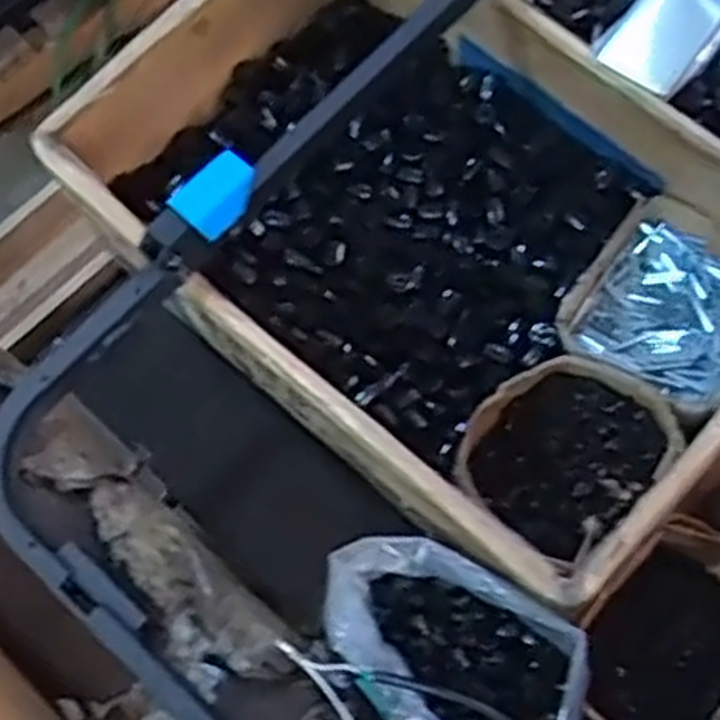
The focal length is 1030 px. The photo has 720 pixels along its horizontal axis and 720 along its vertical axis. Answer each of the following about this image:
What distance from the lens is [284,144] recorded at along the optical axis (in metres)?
0.89

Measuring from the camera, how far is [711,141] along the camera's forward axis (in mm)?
748

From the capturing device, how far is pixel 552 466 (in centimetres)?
80.1

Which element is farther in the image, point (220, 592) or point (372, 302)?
point (372, 302)

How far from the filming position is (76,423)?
72.1 cm

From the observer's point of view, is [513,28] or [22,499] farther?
[513,28]

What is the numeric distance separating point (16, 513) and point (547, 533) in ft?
1.24

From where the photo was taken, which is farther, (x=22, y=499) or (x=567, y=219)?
(x=567, y=219)

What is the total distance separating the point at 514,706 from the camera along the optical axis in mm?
663

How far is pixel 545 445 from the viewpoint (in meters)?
0.81

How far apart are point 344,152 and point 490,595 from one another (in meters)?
0.42

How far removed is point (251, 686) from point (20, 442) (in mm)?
220

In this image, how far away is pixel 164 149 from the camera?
0.91 meters

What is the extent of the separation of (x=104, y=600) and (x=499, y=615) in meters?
0.25

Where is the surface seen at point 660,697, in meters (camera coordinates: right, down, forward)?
(0.227, 0.256, 0.764)

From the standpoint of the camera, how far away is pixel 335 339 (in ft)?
2.77

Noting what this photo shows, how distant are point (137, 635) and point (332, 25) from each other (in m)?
0.60

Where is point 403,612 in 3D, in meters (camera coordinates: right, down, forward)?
(0.029, 0.169, 0.688)

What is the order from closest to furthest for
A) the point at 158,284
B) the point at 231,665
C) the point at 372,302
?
the point at 231,665 → the point at 158,284 → the point at 372,302

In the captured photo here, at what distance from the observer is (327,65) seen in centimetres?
94.5

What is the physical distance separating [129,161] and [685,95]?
1.590ft

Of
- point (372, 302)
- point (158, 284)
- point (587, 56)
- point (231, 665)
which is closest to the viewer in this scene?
point (231, 665)

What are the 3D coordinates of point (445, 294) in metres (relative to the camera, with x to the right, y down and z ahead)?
(0.072, -0.055, 0.859)
